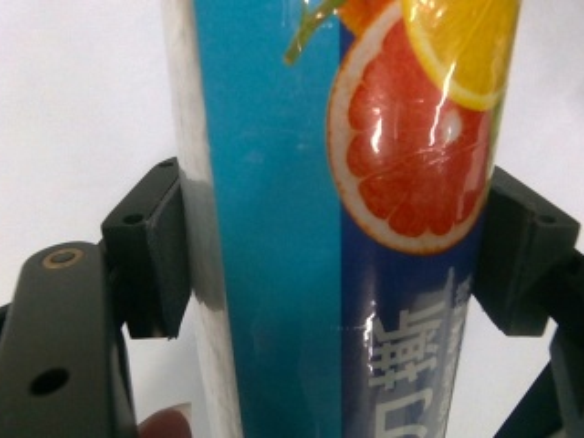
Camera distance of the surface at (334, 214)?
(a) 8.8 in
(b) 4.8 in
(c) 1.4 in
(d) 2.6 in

(d)

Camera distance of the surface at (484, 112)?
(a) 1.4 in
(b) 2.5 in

(b)

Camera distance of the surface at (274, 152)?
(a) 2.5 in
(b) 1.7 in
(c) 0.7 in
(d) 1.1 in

(a)

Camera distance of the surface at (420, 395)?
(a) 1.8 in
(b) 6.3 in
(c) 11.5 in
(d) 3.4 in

(d)

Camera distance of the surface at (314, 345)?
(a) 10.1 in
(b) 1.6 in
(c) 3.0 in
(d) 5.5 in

(c)

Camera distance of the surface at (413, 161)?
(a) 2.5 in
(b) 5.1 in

(a)

